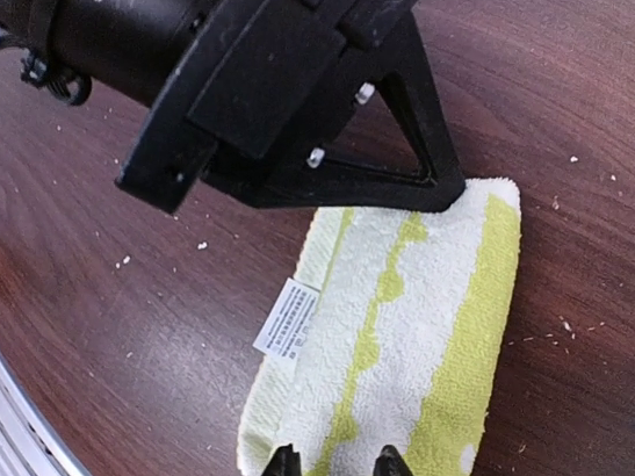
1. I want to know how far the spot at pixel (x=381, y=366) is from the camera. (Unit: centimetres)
Approximately 12.7 centimetres.
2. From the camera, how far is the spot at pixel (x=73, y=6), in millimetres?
About 65 millimetres from the camera.
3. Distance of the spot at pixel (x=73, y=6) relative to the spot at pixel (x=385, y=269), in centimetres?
That's roughly 12.4 centimetres.
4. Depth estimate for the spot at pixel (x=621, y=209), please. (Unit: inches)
About 5.5 inches from the camera.
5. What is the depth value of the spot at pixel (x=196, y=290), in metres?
Approximately 0.184 metres.
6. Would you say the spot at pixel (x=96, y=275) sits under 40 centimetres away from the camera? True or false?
true
